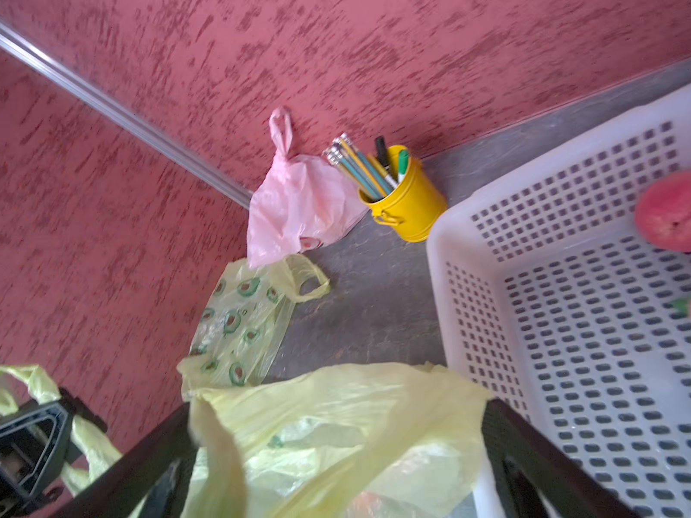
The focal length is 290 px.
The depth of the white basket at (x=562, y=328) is 29.9 cm.
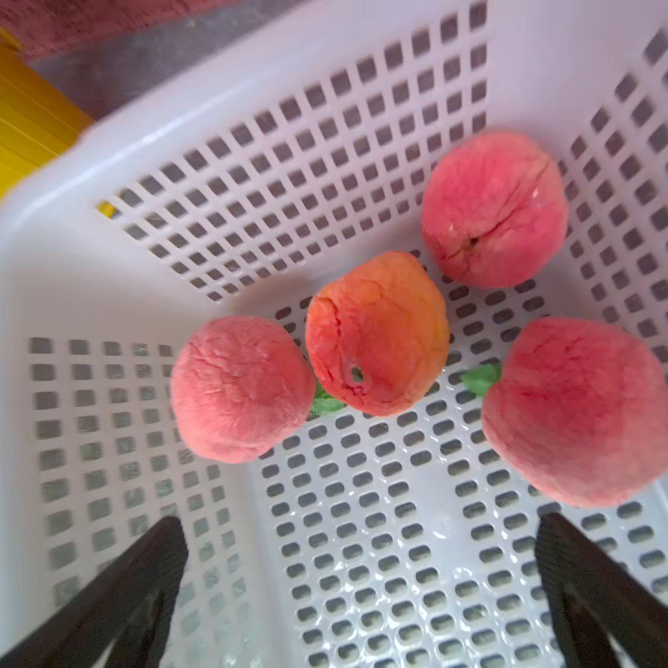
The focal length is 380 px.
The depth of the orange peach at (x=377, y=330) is 14.7 cm.
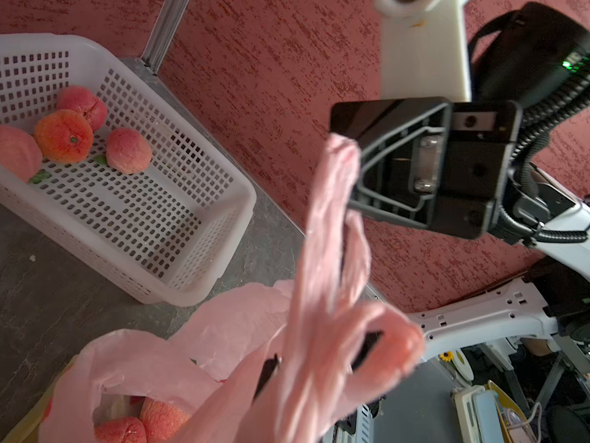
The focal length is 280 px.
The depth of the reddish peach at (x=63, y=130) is 35.5 cm.
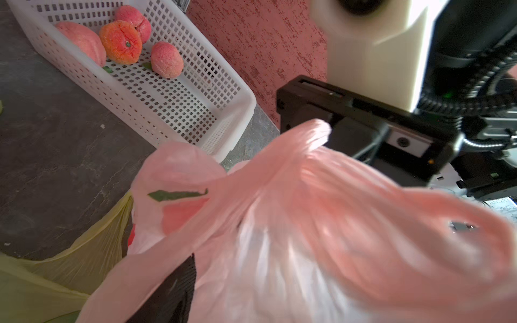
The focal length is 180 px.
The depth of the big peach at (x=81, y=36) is 26.1 cm.
